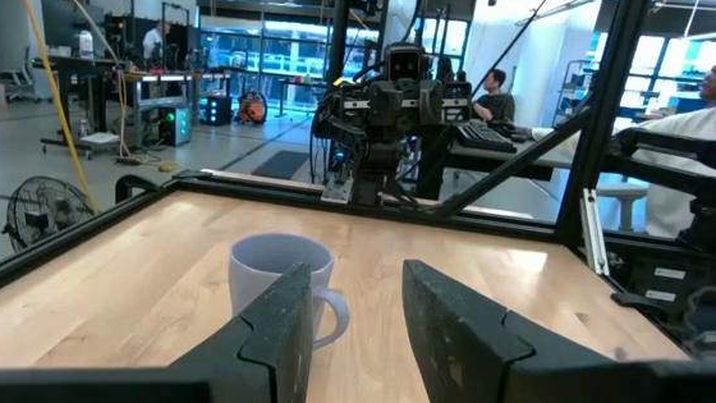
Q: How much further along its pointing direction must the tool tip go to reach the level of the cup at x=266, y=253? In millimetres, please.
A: Around 250 millimetres forward.
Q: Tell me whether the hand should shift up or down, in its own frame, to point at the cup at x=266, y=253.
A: The gripper should go down.
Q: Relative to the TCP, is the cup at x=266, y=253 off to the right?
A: no
